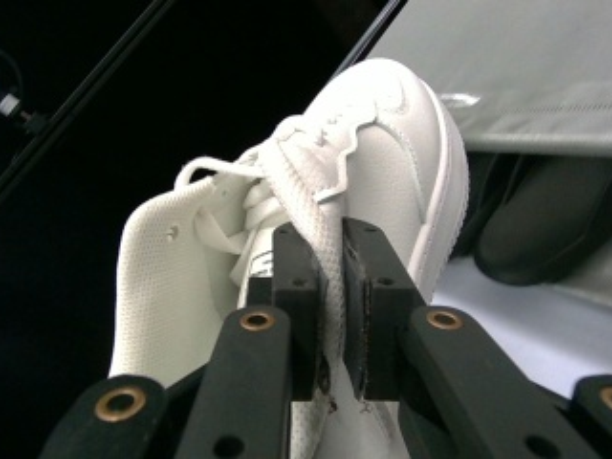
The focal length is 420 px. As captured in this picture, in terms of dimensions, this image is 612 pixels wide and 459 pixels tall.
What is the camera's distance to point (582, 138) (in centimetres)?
19.6

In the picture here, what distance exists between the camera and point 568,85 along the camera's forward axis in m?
0.23

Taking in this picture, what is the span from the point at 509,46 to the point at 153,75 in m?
1.03

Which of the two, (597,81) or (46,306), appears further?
(46,306)

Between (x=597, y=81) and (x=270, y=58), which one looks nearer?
(x=597, y=81)

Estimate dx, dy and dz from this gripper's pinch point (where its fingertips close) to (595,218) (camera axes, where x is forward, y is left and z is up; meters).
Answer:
(0.219, -0.221, 0.015)

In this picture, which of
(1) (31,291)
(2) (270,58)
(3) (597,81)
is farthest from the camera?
(2) (270,58)

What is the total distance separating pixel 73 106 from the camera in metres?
1.00

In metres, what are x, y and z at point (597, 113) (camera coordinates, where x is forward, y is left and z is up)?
(0.199, -0.136, 0.054)

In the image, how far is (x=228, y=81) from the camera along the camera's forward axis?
1.23 metres

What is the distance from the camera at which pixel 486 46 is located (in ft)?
1.02

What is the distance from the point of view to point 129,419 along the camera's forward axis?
0.05m

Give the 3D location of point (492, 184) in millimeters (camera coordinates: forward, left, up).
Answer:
(407, -179, 43)

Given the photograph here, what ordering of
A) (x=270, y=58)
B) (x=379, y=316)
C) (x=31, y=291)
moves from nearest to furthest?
1. (x=379, y=316)
2. (x=31, y=291)
3. (x=270, y=58)

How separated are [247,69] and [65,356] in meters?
0.98

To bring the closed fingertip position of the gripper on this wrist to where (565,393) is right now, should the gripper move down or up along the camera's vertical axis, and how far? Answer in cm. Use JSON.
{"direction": "down", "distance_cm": 11.2}

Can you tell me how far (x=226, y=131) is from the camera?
1.26 meters

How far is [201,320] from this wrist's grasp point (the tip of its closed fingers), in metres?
0.06

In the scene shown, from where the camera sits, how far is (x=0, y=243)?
100.1cm

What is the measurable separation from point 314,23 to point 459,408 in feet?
4.76

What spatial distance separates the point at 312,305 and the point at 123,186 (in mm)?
1189

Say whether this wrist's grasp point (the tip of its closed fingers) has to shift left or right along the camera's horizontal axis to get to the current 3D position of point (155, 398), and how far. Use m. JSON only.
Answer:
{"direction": "left", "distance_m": 0.024}

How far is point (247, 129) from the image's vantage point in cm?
129.6

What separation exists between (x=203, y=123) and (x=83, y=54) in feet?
1.15

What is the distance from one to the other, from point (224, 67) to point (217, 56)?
3.8 centimetres

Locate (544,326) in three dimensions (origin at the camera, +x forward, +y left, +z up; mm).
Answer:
(345, -193, -79)

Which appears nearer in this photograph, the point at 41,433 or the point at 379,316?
the point at 379,316
